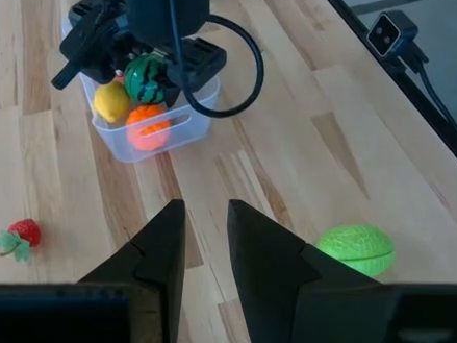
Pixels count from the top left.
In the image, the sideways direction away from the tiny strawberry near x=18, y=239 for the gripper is right.
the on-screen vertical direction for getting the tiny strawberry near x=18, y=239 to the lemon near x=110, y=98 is up
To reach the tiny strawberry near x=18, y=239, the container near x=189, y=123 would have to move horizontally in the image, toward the left.
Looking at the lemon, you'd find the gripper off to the right in this shot.
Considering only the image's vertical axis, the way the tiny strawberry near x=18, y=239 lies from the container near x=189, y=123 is down.
